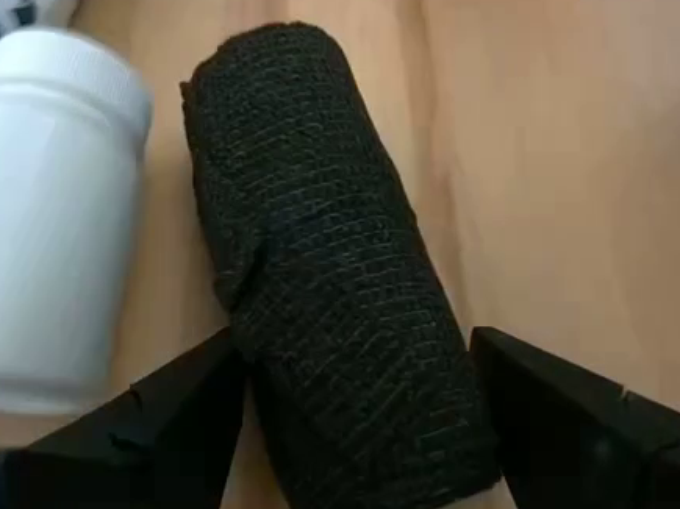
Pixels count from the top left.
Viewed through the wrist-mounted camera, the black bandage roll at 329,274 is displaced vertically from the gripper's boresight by 0.024 metres up.
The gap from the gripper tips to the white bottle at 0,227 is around 0.071 metres.
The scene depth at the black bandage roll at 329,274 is 0.085 metres.
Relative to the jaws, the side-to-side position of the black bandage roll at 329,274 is 0.007 metres to the left.
